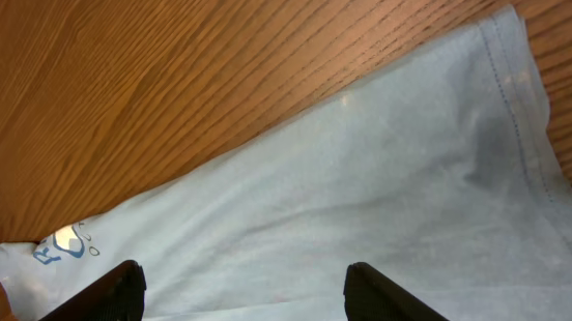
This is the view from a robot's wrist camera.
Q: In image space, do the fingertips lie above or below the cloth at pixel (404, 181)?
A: below
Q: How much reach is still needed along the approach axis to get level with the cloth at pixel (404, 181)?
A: 12.3 centimeters
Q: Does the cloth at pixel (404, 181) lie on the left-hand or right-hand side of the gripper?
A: right
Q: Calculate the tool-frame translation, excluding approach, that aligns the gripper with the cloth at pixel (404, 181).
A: 10.5 centimeters right / 3.6 centimeters down
